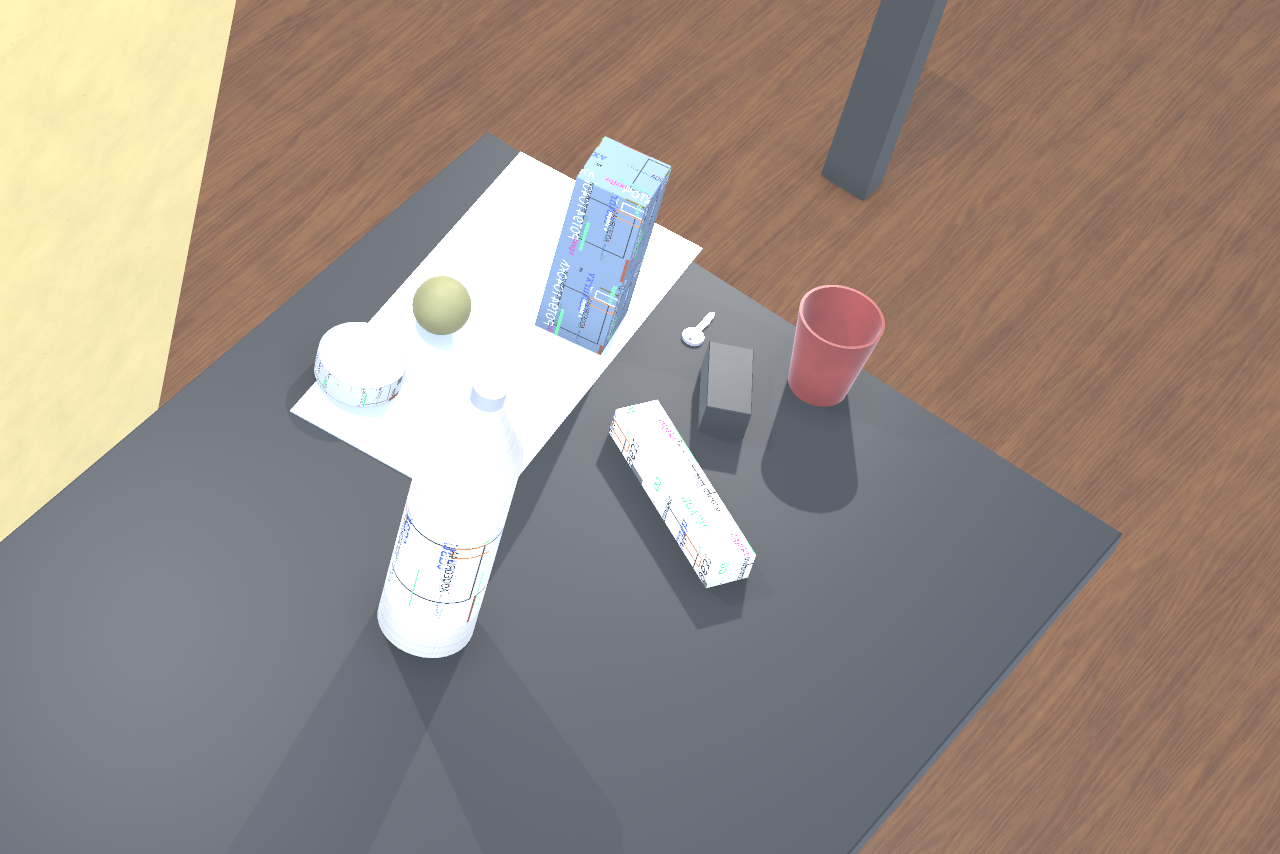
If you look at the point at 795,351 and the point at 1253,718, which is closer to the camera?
the point at 795,351

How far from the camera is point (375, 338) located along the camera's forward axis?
3.753 m

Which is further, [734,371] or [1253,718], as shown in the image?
[1253,718]

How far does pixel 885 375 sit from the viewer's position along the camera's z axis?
5.111 metres

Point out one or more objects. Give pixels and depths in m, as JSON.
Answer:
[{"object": "cup", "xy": [832, 343], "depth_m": 3.796}, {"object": "ball", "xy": [441, 305], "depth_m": 3.783}]

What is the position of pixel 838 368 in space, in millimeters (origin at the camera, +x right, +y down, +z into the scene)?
(190, -56, 3821)

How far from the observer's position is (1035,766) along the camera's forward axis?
4719mm

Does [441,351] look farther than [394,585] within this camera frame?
Yes

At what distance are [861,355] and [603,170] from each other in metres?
0.312

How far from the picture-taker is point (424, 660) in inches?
139.71

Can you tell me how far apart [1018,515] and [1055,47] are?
6.301 ft

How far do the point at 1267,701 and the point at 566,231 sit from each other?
4.861ft

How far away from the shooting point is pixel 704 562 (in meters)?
3.670

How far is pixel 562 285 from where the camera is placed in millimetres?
3812

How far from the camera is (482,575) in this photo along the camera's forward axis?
3.492 meters

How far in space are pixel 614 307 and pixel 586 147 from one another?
1.499m

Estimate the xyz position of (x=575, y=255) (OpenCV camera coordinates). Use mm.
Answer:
(-61, -163, 3780)

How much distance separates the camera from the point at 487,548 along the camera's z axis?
3.462 m
